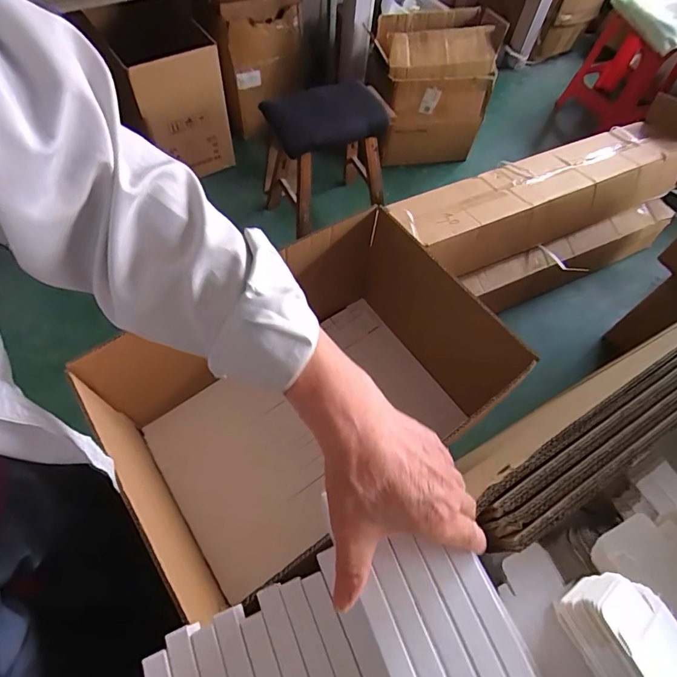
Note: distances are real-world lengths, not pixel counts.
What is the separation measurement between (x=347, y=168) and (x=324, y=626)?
1464 mm

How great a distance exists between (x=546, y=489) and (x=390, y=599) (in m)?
0.18

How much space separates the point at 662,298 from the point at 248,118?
1532 mm

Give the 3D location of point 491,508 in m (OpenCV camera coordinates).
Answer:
(0.137, 0.152, 0.384)

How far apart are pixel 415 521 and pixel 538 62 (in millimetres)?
2119

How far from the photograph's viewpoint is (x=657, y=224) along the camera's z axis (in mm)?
1378

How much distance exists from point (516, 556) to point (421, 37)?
1.49 metres

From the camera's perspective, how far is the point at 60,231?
25.7 cm

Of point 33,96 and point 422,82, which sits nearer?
point 33,96

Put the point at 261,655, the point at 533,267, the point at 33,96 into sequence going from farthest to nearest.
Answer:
1. the point at 533,267
2. the point at 261,655
3. the point at 33,96

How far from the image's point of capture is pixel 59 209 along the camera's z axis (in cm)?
24.0

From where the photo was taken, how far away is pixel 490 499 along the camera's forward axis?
38.6cm

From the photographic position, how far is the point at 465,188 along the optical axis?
1240 millimetres

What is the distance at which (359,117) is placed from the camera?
1.22m

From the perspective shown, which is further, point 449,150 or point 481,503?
point 449,150

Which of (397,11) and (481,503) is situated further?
(397,11)

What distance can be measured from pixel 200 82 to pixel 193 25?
15.5cm

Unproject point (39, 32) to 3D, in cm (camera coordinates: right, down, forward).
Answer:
(-14.8, -15.1, 21.2)

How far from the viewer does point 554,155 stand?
128.4cm

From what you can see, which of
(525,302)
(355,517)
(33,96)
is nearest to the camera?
(33,96)

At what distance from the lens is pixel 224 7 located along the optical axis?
1387mm

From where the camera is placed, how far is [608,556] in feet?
1.18

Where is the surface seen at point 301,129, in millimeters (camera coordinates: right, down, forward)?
(-109, -608, 1252)
